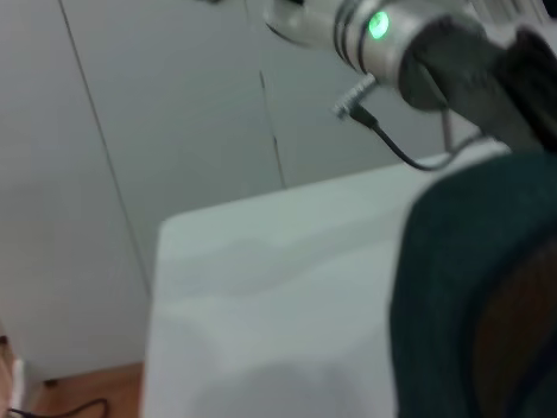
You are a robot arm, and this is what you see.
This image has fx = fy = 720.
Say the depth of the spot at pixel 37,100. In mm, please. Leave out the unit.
1579

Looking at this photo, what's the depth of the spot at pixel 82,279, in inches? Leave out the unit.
70.4

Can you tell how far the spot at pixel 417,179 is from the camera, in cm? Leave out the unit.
80.2

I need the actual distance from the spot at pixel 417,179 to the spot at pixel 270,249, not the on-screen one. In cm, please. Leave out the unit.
20.5

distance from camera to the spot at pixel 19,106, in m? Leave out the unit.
1.585

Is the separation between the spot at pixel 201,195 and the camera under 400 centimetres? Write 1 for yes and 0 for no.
1

